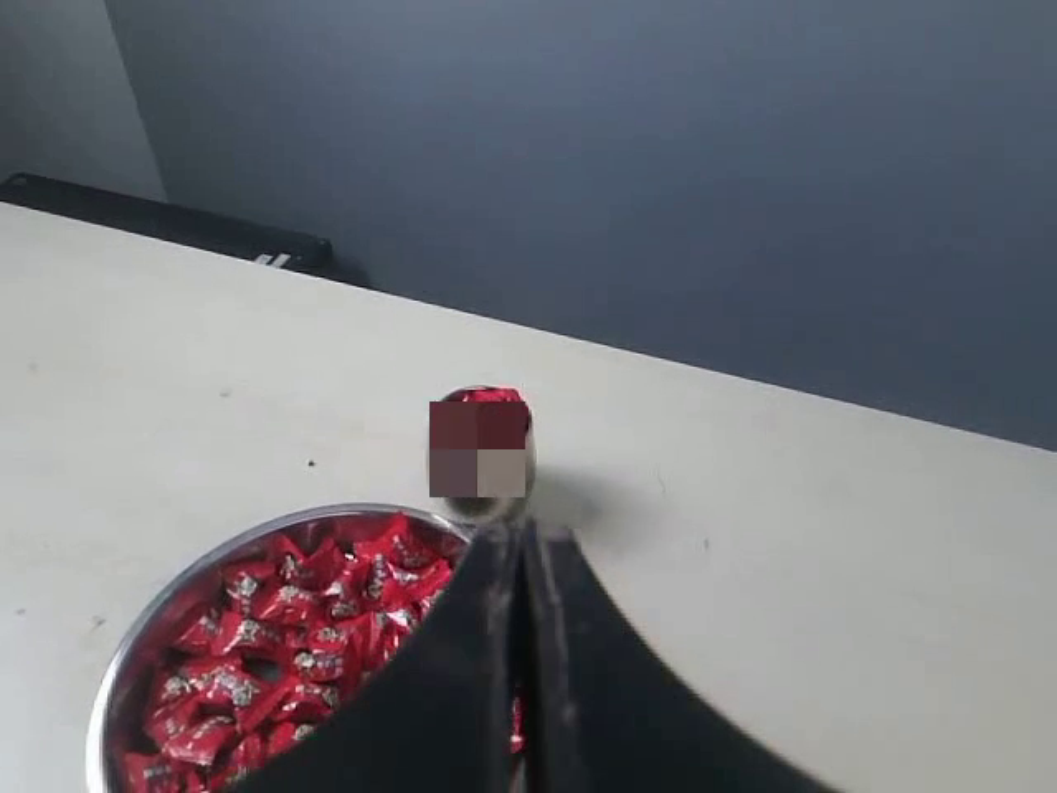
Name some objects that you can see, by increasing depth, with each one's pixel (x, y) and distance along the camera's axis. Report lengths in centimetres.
1. red wrapped candy: [200, 744], 39.9 cm
2. red wrapped candy: [248, 755], 40.0 cm
3. red wrapped candy: [167, 721], 42.9 cm
4. round metal tray: [123, 691], 43.0 cm
5. red wrapped candy: [304, 701], 43.7 cm
6. red wrapped candy: [246, 636], 46.7 cm
7. red wrapped candy: [200, 626], 47.0 cm
8. red wrapped candy: [342, 598], 48.4 cm
9. red wrapped candy: [283, 605], 48.7 cm
10. red wrapped candy: [245, 582], 49.1 cm
11. red wrapped candy: [423, 584], 49.7 cm
12. red wrapped candy: [316, 570], 50.1 cm
13. red wrapped candy: [382, 590], 50.3 cm
14. red wrapped candy: [398, 544], 50.5 cm
15. red wrapped candy: [484, 394], 53.6 cm

